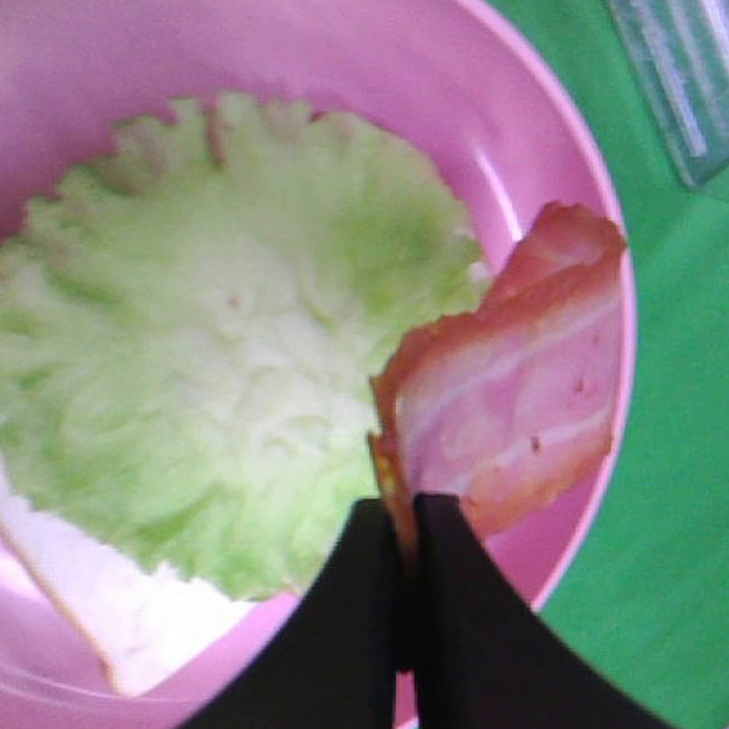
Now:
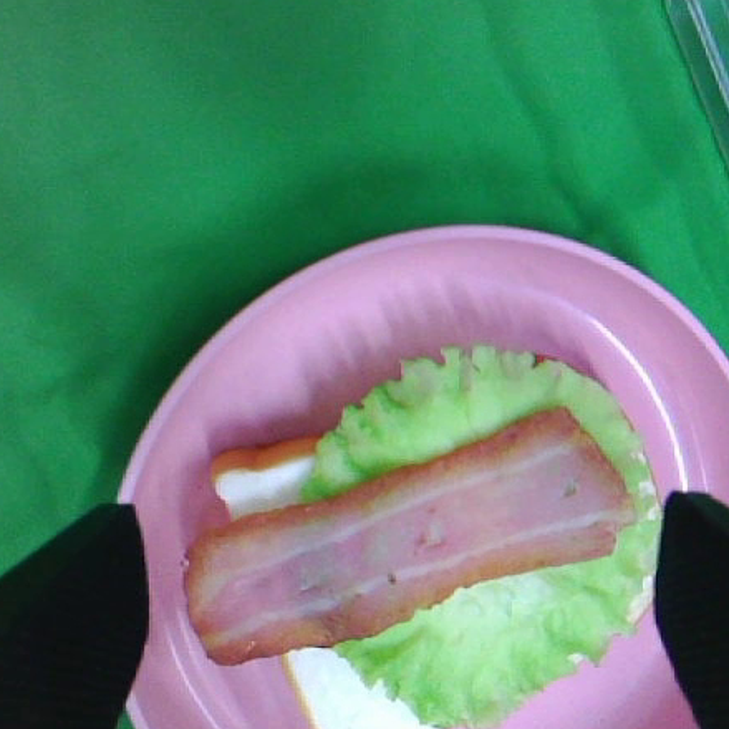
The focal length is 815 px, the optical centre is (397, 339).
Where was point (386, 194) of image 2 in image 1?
out of view
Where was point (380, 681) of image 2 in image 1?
[164, 563]
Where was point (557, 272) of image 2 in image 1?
out of view
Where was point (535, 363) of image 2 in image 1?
[314, 116]
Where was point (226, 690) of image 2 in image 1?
out of view
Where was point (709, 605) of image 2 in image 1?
on the gripper
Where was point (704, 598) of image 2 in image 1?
on the gripper
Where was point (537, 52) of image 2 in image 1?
out of view
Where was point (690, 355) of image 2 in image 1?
[517, 89]
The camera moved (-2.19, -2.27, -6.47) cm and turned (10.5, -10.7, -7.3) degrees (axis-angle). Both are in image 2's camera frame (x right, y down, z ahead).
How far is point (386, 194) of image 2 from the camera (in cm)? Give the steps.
Match in image 1: out of view, so can't triangulate
Depth ≈ 26.2 cm
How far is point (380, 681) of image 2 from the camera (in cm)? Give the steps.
Match in image 1: (164, 563)
Lens distortion: small
With the camera's turn undone = (164, 563) rotated by (-10.5, 10.7, 7.3) degrees = (276, 698)
Disparity in x = 276 − 380 = -104 px
Pixels from centre = 276 − 397 = -121 px
Depth = (focal length × move right − pixels from centre × move ahead) ÷ disparity = (815 × (-2.19) − (-121) × (-6.47)) ÷ (-104) = (-1784.85 − 782.87) ÷ (-104) = -2567.72 ÷ (-104) = 24.7 cm
